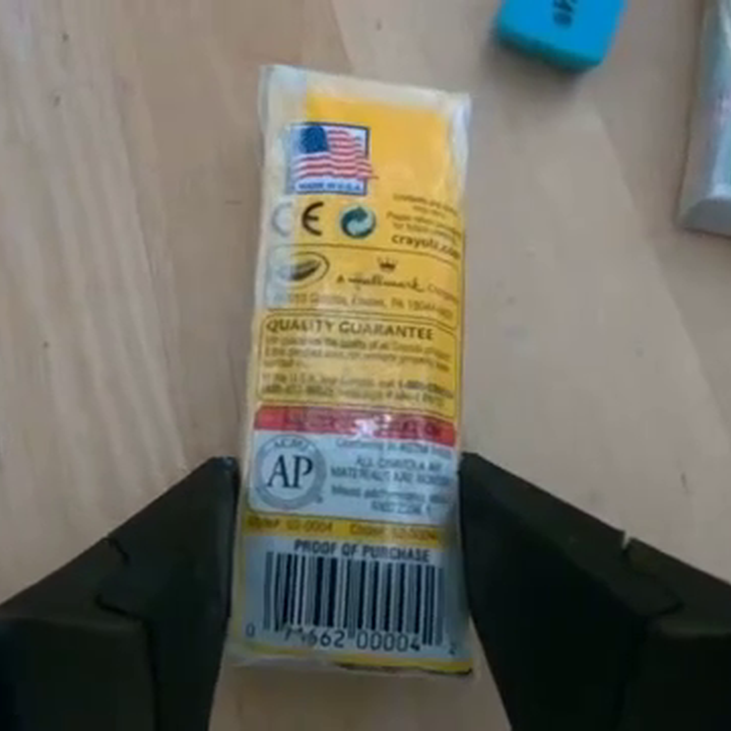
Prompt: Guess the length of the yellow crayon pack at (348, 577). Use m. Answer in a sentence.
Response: It comes to about 0.09m.

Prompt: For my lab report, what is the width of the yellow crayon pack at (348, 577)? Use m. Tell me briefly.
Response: Maybe 0.03m.

